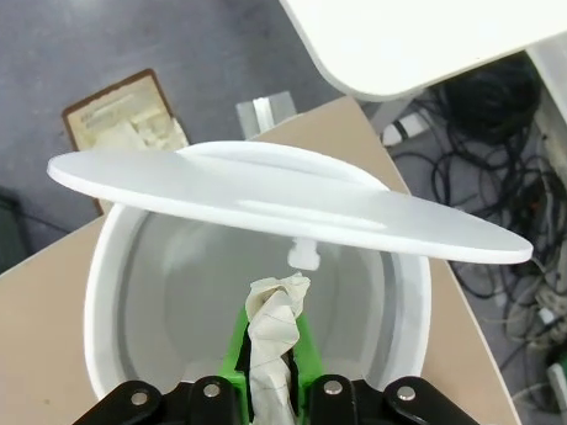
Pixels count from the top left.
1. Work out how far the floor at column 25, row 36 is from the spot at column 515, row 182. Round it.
64 in
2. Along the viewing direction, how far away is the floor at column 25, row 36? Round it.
47 in
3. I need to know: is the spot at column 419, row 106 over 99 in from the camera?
no
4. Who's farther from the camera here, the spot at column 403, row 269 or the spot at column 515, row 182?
the spot at column 515, row 182
